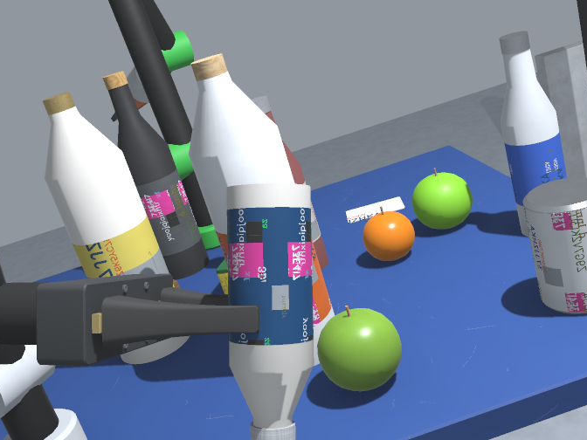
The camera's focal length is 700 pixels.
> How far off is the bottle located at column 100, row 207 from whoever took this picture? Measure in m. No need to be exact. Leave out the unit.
0.74
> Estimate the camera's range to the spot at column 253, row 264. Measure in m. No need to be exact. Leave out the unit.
0.44
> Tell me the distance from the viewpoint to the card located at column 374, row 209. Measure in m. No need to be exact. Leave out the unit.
1.05
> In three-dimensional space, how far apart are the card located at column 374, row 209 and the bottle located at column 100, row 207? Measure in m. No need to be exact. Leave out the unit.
0.45
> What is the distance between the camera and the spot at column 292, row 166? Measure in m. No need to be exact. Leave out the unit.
0.86
